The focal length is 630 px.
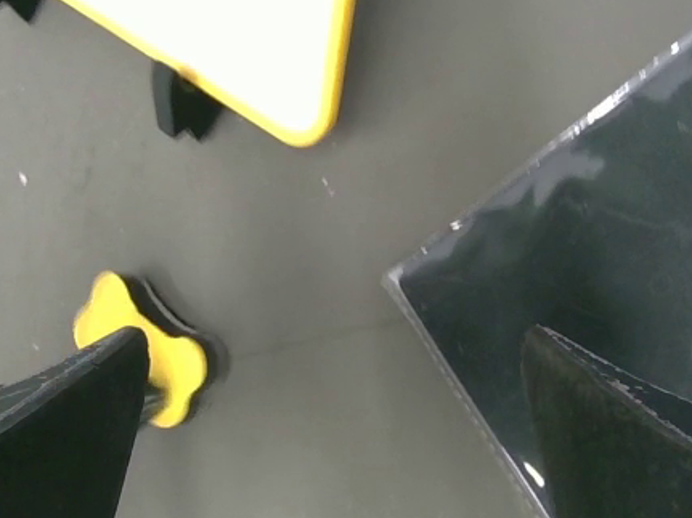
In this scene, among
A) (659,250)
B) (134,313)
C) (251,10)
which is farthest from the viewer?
(134,313)

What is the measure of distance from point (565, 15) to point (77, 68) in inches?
9.44

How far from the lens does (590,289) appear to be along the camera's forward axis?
203mm

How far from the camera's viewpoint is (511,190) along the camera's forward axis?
21.9 centimetres

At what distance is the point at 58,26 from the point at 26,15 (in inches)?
0.88

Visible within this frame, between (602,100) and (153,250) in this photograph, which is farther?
(153,250)

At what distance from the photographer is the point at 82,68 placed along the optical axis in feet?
1.053

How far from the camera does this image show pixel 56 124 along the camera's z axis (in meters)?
0.325

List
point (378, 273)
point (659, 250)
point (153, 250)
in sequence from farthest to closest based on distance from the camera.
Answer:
point (153, 250) → point (378, 273) → point (659, 250)

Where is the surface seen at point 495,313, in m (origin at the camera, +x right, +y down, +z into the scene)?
(0.051, 0.019, 0.216)

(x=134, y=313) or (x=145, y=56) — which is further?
(x=145, y=56)

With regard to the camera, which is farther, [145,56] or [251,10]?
[145,56]

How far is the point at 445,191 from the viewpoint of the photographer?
0.759 feet

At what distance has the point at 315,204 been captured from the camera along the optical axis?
10.01 inches

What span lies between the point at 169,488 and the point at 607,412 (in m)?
0.220

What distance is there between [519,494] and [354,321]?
8.4 centimetres

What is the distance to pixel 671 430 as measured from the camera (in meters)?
0.086

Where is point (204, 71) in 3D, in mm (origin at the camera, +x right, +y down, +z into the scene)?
(-56, -74, 248)

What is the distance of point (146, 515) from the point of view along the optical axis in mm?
275

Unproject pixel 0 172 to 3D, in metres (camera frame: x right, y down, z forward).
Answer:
(-0.188, -0.047, 0.341)

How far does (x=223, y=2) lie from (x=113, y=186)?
0.120 m

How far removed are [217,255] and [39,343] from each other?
11.6cm

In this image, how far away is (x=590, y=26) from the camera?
8.45 inches
